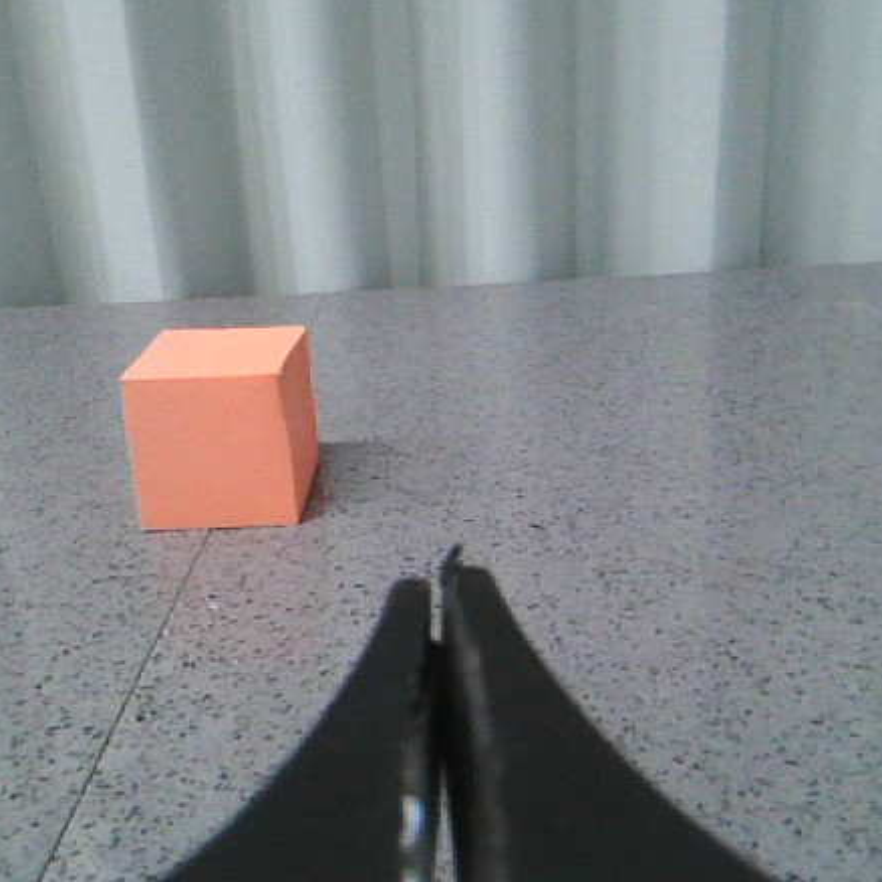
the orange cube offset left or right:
3.2 inches to the left
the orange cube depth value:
14.4 inches
